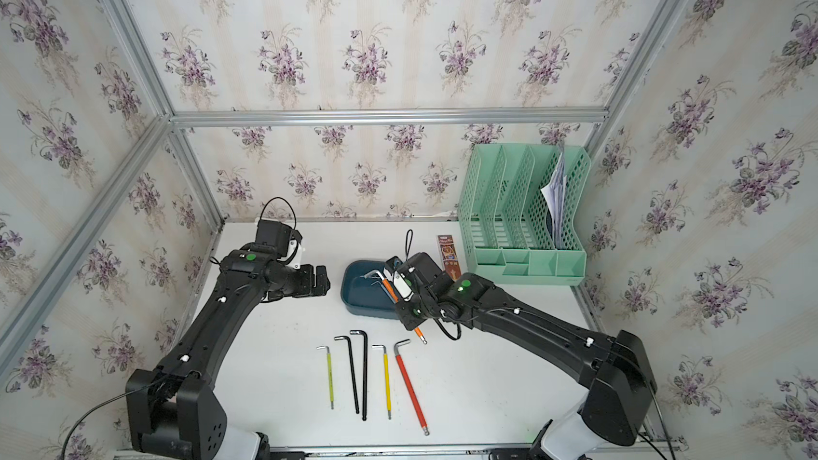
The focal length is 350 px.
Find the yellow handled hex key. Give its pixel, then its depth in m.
(387, 366), 0.895 m
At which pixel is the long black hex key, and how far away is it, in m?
(364, 394), 0.846 m
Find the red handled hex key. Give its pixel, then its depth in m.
(411, 394), 0.848 m
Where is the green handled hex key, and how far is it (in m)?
(331, 388), 0.864 m
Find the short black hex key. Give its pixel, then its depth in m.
(343, 337), 0.944 m
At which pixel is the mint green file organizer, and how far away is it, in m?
(525, 209), 1.248 m
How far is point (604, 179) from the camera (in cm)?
102.4
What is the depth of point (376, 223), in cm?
124.1
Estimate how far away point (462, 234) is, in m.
1.196
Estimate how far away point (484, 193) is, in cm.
119.9
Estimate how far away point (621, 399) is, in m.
0.417
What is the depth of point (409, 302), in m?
0.721
